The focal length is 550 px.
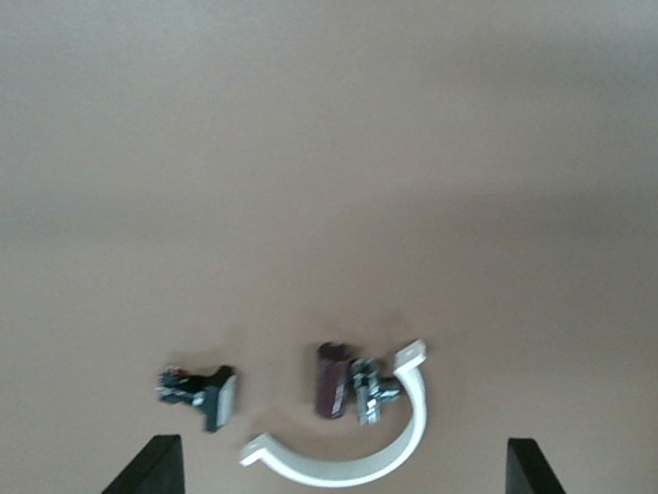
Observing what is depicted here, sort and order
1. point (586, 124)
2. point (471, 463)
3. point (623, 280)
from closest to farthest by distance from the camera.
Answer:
point (586, 124) < point (623, 280) < point (471, 463)

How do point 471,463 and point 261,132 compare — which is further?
point 471,463

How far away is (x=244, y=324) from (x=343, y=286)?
0.301 ft

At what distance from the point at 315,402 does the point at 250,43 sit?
0.946 feet

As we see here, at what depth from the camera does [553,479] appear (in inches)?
4.74

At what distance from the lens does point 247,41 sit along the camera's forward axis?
0.383m

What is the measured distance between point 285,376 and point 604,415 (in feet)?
0.966

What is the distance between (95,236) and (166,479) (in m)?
0.344

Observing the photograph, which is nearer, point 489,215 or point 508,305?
point 489,215

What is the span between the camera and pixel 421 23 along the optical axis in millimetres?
368

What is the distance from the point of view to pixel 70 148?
42.3cm

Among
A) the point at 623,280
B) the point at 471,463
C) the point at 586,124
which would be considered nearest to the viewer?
the point at 586,124

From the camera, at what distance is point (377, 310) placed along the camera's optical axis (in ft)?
1.495

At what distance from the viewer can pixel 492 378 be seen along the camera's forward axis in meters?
0.473

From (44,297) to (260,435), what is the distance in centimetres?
22.0

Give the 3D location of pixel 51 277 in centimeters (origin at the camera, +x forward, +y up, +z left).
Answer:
(46.7, -2.5, 22.5)

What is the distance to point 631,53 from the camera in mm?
363

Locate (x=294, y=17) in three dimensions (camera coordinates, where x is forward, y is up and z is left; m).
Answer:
(0.375, 0.154, 0.023)

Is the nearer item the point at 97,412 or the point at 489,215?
the point at 489,215

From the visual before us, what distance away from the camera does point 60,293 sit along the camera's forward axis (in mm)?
472

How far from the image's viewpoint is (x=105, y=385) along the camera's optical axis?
0.506 metres

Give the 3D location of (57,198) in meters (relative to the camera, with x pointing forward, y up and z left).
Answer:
(0.439, 0.037, 0.206)

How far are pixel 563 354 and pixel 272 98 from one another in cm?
31.9
